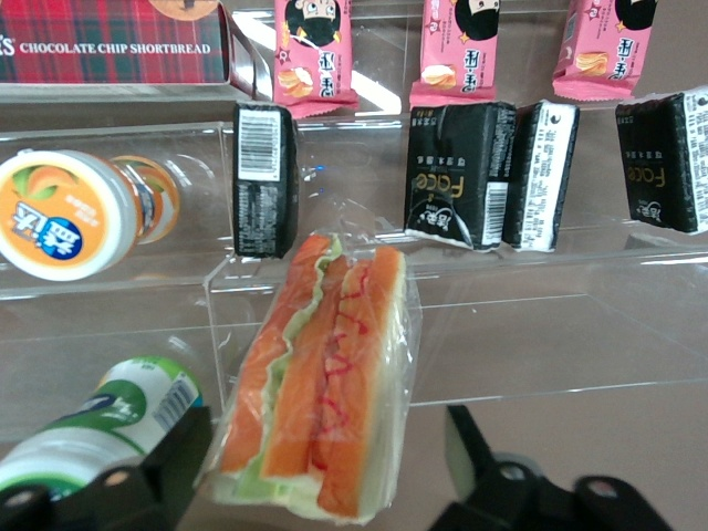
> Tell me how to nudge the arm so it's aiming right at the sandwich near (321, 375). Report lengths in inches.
The offset is 0.1 in left and 0.8 in up.
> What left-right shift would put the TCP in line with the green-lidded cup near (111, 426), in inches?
3.2 in left or so.
